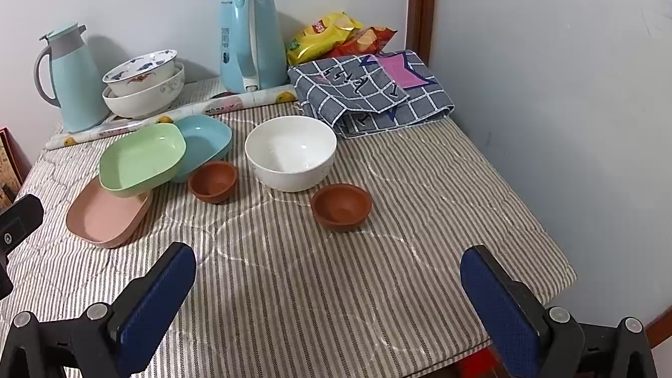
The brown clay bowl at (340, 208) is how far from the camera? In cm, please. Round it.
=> 38 cm or so.
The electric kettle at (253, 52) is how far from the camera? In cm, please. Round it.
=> 53 cm or so.
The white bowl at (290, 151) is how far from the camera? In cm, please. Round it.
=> 45 cm or so.
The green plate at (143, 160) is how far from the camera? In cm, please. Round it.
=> 42 cm or so.
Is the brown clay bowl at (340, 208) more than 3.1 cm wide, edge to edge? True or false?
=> true
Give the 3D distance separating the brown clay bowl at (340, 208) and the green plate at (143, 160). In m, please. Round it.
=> The distance is about 0.31 m.
